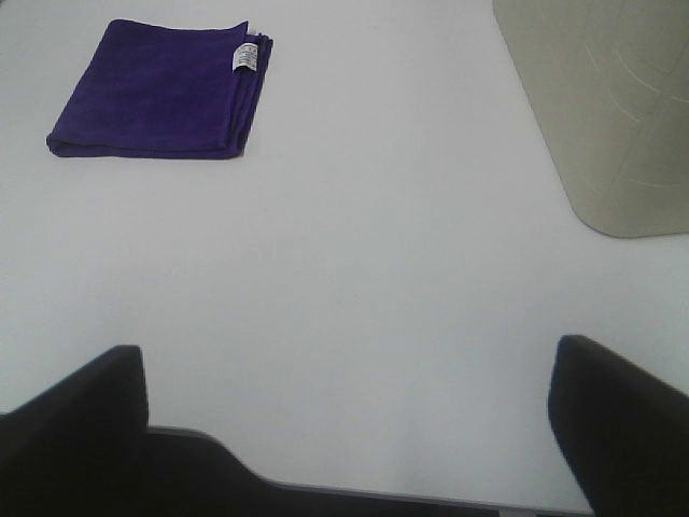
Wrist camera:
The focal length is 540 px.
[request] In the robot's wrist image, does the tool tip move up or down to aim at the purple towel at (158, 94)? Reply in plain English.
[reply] Move the hand up.
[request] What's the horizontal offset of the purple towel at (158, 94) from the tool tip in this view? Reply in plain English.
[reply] Should be 15.8 centimetres left.
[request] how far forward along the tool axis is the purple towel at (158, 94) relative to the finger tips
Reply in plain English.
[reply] Looks like 40.2 centimetres.
